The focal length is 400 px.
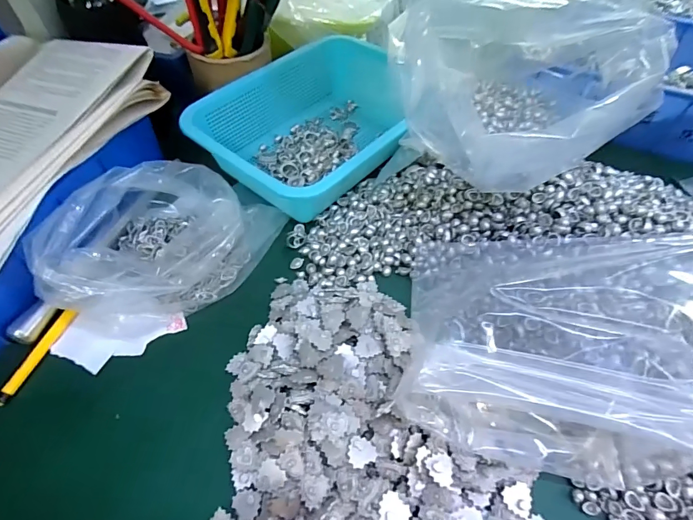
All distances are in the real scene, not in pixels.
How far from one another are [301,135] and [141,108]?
0.182m

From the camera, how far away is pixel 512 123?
40.1cm

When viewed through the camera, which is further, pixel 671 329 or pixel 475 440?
pixel 671 329

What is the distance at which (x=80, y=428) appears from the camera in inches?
12.31

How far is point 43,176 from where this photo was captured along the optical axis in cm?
29.9

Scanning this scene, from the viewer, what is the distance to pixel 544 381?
0.785ft

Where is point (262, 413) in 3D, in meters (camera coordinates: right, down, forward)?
(-0.060, 0.110, 0.287)

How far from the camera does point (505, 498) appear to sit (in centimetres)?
26.3

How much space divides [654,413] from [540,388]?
0.057m

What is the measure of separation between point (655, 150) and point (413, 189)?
33.8 centimetres

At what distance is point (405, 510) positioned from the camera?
0.254m

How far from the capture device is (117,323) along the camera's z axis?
333 mm

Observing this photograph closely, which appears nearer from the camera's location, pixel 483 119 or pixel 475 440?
pixel 475 440

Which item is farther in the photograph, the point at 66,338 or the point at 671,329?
the point at 66,338

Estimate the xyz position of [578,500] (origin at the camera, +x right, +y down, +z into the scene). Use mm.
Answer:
(159, 165, 274)

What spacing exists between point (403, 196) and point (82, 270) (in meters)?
0.296

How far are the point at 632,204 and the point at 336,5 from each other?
0.421 m

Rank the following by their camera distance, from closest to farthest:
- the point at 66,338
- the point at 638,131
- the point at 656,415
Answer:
1. the point at 656,415
2. the point at 66,338
3. the point at 638,131

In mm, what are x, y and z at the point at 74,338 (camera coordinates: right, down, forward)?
(-227, 66, 335)

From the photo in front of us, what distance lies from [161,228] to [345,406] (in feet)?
0.759

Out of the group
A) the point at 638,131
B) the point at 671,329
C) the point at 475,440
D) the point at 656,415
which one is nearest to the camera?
the point at 656,415

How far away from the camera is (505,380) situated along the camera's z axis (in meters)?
0.241

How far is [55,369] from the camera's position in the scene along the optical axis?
1.061 ft
